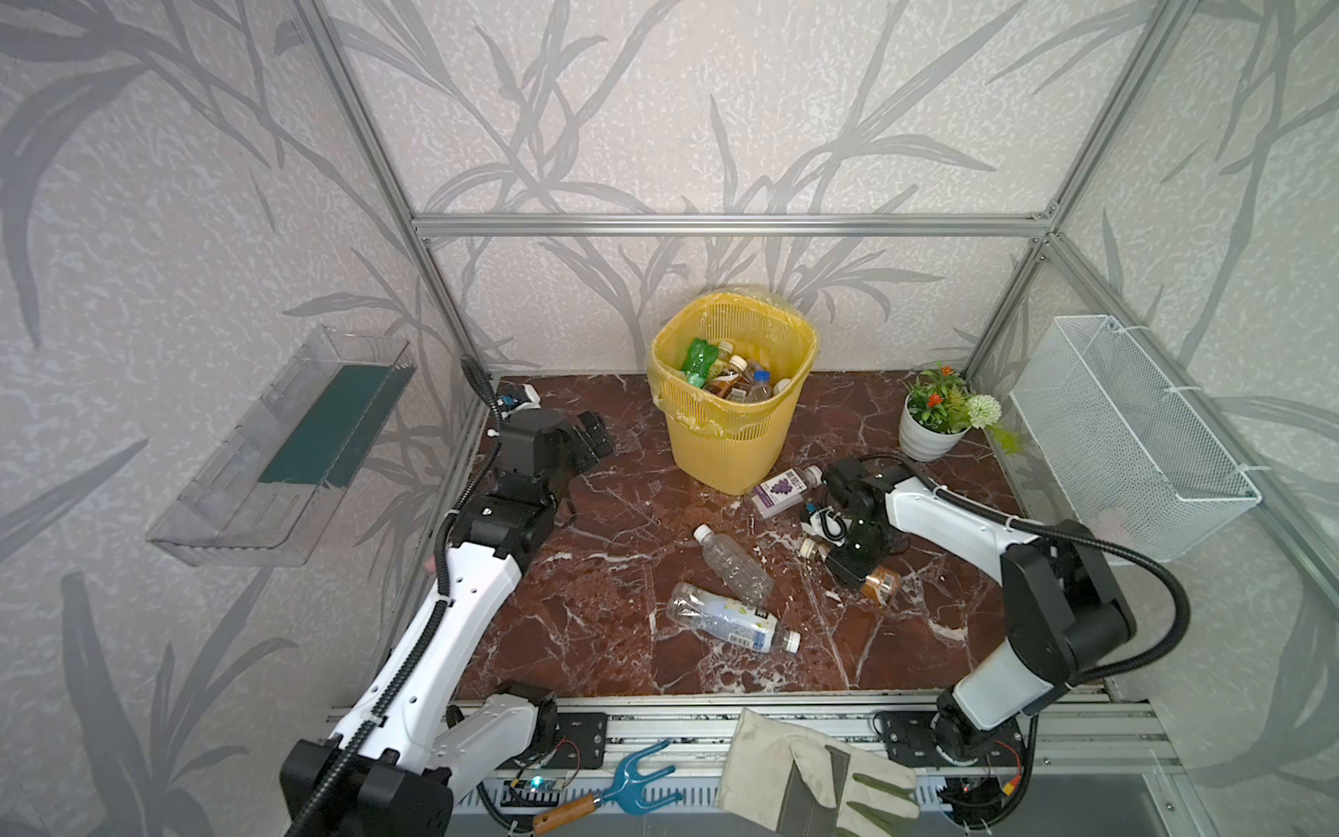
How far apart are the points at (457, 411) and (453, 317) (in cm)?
22.0
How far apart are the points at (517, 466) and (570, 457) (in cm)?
12.6
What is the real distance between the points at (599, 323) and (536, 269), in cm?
17.6
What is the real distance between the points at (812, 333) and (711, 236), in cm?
29.8
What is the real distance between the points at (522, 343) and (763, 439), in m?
0.657
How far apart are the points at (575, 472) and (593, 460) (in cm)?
3.0
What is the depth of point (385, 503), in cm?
91.9
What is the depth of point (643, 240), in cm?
100.8
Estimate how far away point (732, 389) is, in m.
0.945
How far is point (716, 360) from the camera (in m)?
0.975
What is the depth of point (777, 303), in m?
0.921
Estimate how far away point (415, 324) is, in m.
1.008
